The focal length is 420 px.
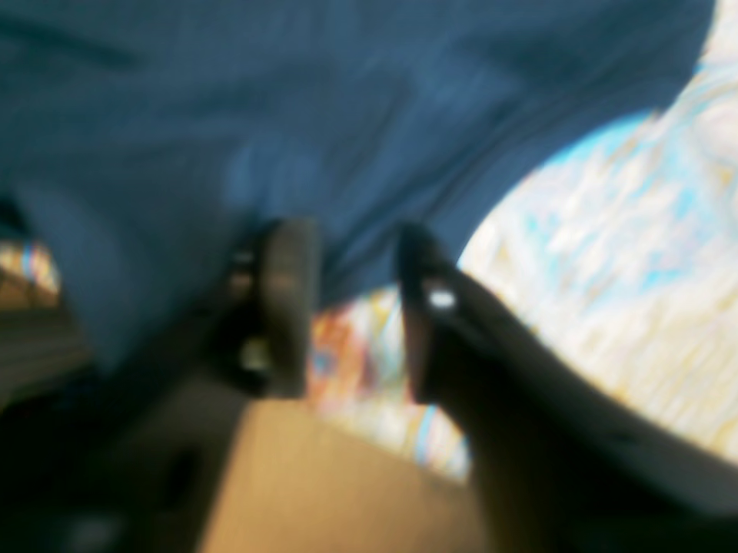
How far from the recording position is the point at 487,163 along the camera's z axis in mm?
197

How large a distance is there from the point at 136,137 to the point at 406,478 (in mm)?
219

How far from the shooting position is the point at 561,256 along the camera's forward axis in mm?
219

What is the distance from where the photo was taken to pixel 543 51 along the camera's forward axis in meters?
0.197

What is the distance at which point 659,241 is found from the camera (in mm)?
216

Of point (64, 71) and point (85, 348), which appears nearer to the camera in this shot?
point (64, 71)

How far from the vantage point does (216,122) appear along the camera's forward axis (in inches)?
7.78

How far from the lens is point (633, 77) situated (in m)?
0.204

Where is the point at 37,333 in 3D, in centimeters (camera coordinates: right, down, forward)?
(-28.6, 4.9, 34.6)

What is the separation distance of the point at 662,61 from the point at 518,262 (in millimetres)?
117

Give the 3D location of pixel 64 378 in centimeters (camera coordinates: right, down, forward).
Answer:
(-28.0, 9.3, 37.0)

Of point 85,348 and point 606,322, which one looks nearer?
point 606,322

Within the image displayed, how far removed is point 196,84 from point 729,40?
0.262 meters

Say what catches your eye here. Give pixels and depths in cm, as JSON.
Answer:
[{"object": "t-shirt", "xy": [202, 115], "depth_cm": 19.8}]

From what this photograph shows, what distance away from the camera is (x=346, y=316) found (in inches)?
8.76

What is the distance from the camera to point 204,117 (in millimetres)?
198

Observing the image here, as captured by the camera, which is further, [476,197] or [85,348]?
[85,348]

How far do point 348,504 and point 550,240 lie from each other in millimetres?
174
